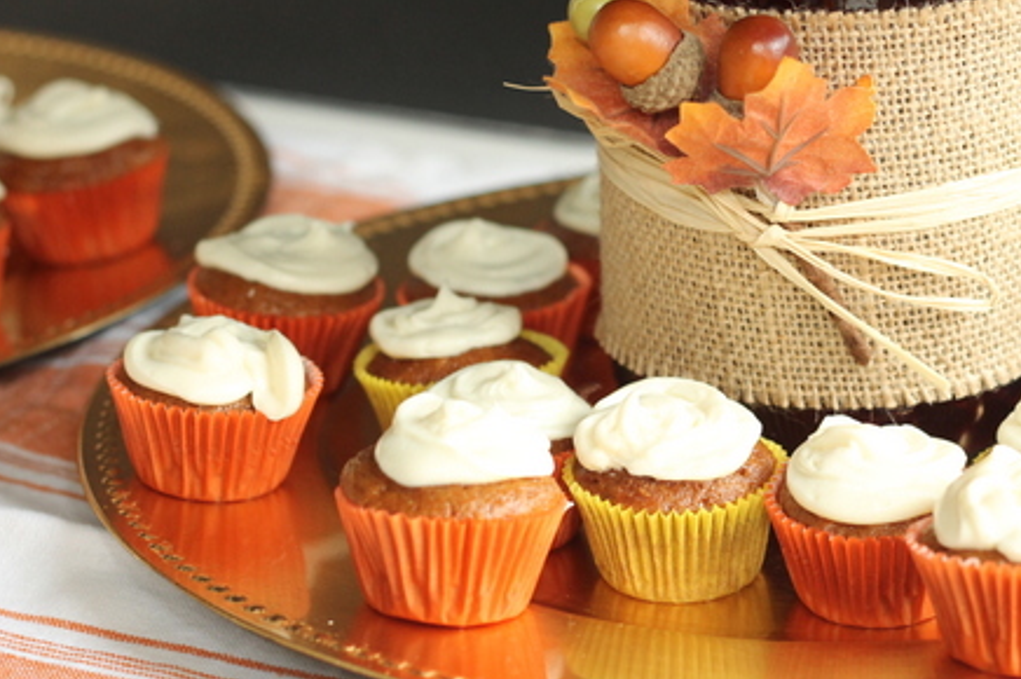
How far does the yellow cupcake liner at (408, 389) lie from the point of view of this shot? Measure in inches. Answer in a sentence. Along the camera's viewing axis, the yellow cupcake liner at (408, 389) is 25.8 in out.
Sanity check: how long is the dried leaf decoration at (778, 139) really? Measure in inches. Answer in a sentence. The longest visible dimension of the dried leaf decoration at (778, 139) is 1.8 in.
Give the true size of the yellow cupcake liner at (408, 389) along its longest axis. Measure in inches. Answer in a sentence. At full length, the yellow cupcake liner at (408, 389) measures close to 2.0 in.
What's the camera's distance to the dried leaf decoration at (778, 139)? Measure in inches. Answer in a sentence. The range from the camera to the dried leaf decoration at (778, 139) is 22.9 in.
